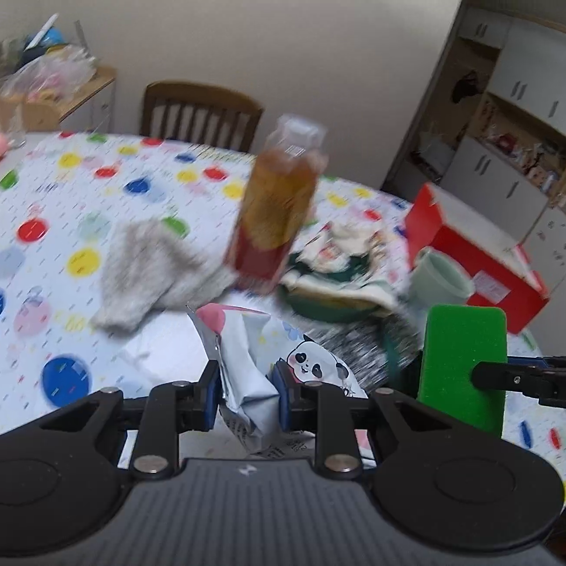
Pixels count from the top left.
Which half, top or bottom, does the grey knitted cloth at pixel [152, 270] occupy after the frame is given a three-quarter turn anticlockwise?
Top.

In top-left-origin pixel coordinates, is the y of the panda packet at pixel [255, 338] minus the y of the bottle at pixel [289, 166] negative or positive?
Positive.

